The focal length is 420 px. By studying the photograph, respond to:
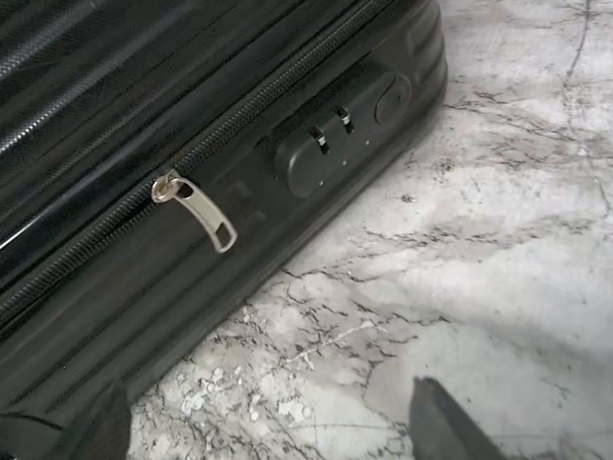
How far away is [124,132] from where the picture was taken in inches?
5.73

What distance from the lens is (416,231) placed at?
0.252 m

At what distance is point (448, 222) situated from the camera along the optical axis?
24.8 cm

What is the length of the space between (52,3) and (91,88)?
1.05 inches

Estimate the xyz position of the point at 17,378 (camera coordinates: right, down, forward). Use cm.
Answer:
(-12.2, 5.7, 17.6)

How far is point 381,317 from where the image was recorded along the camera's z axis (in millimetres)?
233

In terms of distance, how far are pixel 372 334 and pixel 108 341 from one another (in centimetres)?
13.0

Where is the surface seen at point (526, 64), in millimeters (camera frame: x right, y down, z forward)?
(149, -107, 289)

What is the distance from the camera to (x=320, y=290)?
0.255 metres

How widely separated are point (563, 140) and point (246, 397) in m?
0.222

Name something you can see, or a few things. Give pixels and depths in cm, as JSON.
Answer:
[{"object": "black zipper track", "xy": [302, 62], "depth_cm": 17.1}, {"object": "combination lock", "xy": [336, 135], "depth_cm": 20.4}, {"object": "marble table", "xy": [595, 193], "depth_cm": 22.6}]

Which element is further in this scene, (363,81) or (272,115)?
(363,81)

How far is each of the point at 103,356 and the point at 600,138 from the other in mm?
280

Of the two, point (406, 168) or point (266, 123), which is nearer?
point (266, 123)

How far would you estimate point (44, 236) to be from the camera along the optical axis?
0.148 metres

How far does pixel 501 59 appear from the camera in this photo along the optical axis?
0.301 meters

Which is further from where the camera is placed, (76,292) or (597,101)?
(597,101)

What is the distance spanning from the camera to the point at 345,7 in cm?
17.3
